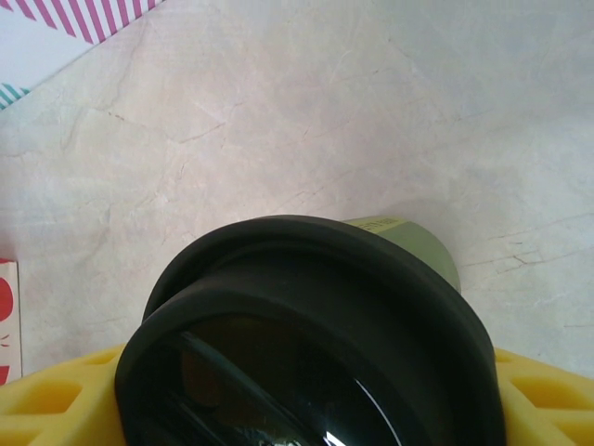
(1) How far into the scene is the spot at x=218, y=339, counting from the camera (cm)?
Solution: About 7 centimeters
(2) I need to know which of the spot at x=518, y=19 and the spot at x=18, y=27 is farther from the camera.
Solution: The spot at x=18, y=27
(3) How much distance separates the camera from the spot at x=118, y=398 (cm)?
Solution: About 7 centimeters
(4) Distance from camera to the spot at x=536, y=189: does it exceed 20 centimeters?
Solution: No
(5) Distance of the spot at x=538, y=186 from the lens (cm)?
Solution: About 15 centimeters
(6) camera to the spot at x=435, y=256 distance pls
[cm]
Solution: About 16 centimeters
